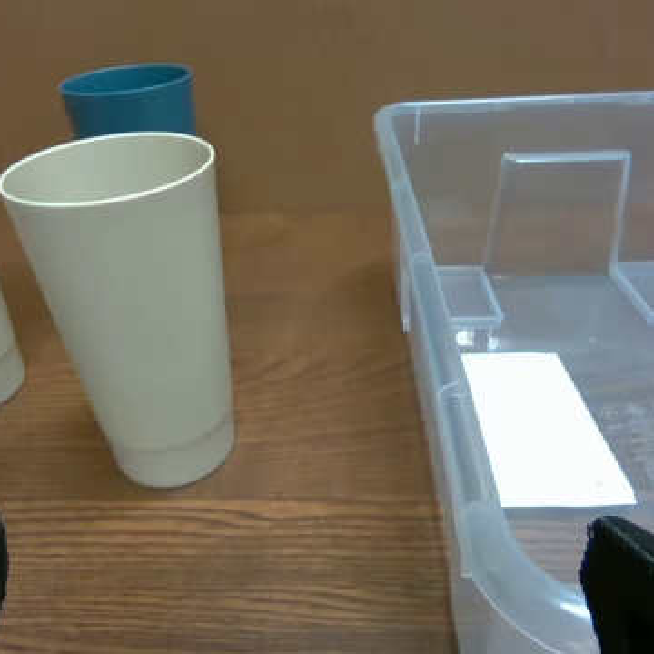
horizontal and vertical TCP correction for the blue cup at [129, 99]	Left 10.7 centimeters, up 3.9 centimeters.
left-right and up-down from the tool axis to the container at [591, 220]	Right 21.5 centimeters, down 4.7 centimeters.
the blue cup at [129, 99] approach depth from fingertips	32.5 centimeters.
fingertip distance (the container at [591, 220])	41.8 centimeters.
